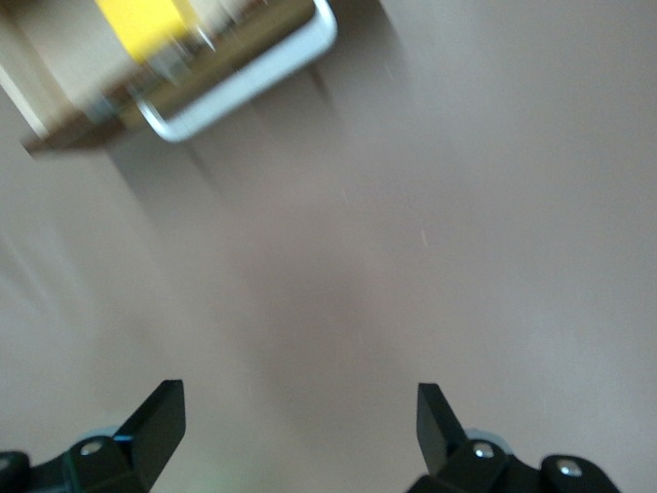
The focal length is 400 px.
From the fingertips, the distance to the drawer near (69,76) comes to 0.351m.
From where the picture was taken, the handle near (313,38) is about 0.299m away.
The small bright yellow cube near (145,25) is located 0.281m from the end effector's fingertips.
In the camera picture, the vertical way to aim at the handle near (313,38) is up.
